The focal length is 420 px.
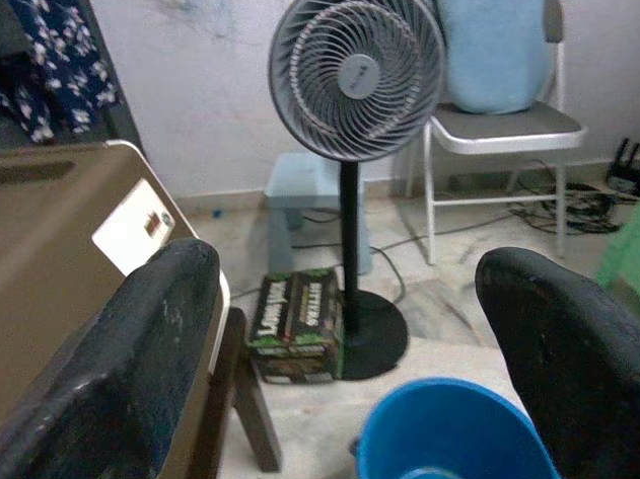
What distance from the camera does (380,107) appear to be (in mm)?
600

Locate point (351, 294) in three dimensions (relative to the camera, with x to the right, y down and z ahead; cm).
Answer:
(7.1, 12.7, 94.8)

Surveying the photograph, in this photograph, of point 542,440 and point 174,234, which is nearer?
point 542,440

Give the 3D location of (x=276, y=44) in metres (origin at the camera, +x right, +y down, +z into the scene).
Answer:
(-0.061, -0.270, 0.565)

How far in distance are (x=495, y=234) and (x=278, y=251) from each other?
0.704m

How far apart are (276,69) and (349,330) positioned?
65.0 cm

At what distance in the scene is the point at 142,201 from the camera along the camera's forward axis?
35.1 cm

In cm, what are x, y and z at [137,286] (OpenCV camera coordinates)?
(-3.2, 0.8, 7.1)

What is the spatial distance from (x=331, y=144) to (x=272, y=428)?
1.688 ft

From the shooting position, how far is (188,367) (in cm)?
8.4

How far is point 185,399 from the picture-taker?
84 mm

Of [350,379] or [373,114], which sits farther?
[350,379]

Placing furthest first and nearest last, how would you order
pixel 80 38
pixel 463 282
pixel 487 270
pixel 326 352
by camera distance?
pixel 463 282 → pixel 80 38 → pixel 326 352 → pixel 487 270

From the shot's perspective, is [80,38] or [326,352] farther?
[80,38]

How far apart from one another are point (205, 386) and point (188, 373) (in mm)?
299

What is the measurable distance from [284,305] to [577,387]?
88.5 cm

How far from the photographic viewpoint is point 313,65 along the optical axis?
58.3cm

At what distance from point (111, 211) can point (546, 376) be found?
318mm

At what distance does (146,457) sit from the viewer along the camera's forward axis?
0.220ft

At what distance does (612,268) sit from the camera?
1043mm

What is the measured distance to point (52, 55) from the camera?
804mm

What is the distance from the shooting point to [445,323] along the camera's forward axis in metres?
1.044

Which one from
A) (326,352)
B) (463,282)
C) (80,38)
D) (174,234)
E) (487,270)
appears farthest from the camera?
(463,282)
